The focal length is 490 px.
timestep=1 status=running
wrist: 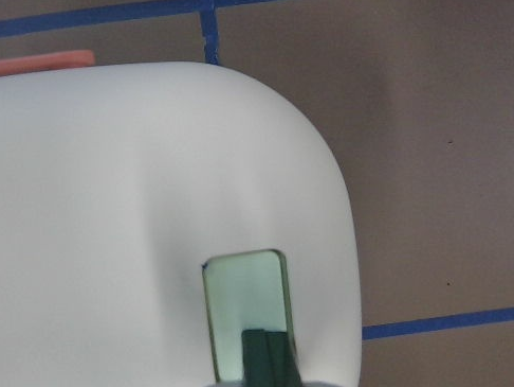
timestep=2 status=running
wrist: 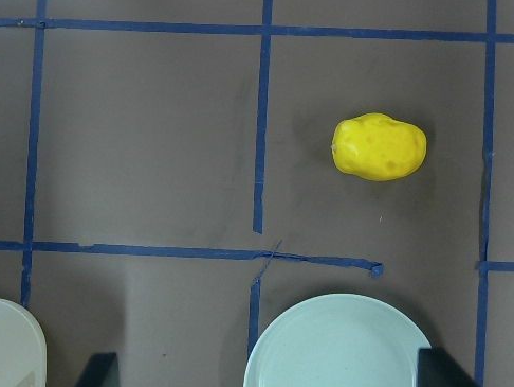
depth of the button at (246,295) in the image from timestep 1 15.0 cm
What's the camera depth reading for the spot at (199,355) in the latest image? 52.1 cm
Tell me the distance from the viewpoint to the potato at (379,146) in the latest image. 46.5 cm
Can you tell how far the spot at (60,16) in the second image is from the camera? 51.3 cm
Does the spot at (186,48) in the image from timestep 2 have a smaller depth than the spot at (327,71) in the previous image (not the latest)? nope
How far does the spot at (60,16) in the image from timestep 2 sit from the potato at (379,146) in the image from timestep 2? 36.1 cm
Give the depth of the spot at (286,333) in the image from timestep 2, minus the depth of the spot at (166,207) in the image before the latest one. 36.4 cm
